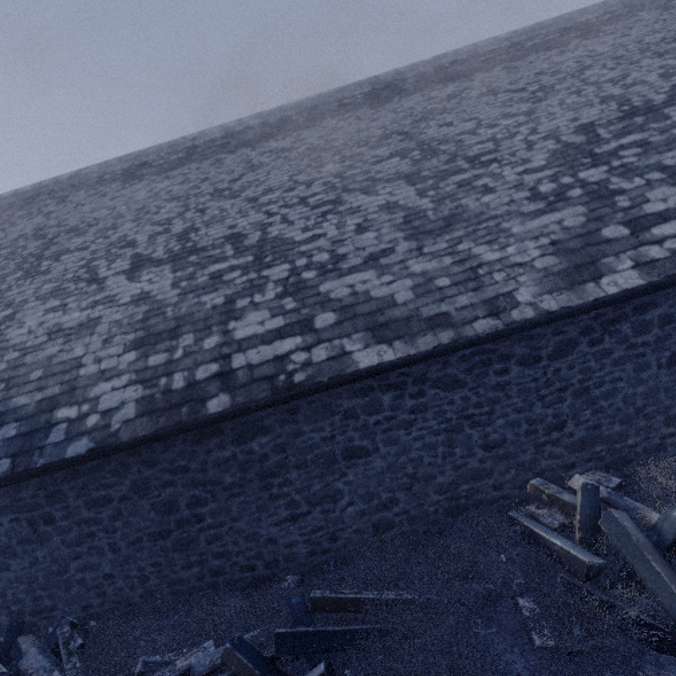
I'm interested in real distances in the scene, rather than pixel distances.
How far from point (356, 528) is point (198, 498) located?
233cm

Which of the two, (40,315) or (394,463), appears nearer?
(394,463)

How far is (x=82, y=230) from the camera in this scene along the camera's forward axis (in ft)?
32.2

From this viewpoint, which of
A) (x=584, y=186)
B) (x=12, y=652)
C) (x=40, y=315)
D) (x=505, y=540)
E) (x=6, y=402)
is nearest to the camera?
(x=505, y=540)

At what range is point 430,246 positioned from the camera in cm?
707

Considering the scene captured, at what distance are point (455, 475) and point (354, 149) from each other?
292 inches

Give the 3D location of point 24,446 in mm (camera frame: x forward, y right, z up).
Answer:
(6075, -4512, -1560)

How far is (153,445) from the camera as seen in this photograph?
6020 millimetres

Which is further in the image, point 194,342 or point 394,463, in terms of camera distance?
point 194,342

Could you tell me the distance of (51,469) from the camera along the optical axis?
5.82 m

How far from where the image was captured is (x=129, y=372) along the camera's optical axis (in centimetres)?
657

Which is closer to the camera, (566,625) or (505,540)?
(566,625)

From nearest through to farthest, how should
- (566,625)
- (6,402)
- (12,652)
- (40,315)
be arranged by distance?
(566,625), (12,652), (6,402), (40,315)

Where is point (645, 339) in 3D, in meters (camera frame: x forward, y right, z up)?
(5.98, 4.25, -0.02)

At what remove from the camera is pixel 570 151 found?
7912mm

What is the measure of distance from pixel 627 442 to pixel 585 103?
689cm

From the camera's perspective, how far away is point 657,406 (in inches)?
240

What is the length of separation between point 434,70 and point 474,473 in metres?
10.4

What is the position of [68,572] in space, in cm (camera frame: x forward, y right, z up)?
(618, -396, -344)

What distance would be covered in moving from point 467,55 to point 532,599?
40.7 feet

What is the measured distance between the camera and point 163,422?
5.84m

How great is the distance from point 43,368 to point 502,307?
286 inches

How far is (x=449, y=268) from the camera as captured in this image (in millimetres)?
6650
